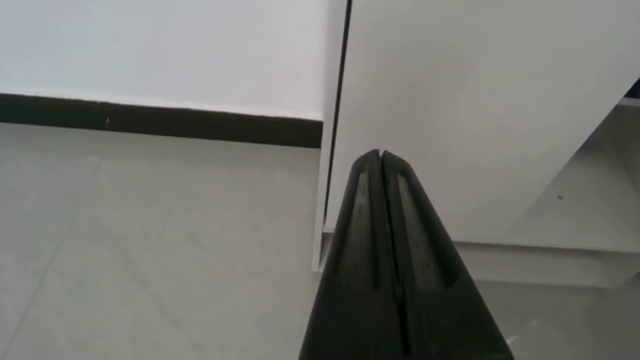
Which lies at the greater depth: the surface at (310, 21) or the surface at (461, 78)? The surface at (310, 21).
Depth of the surface at (542, 333) from the viewer? 66.0 centimeters.
Depth estimate for the grey floor near (114, 264), please. 68.5 centimeters.
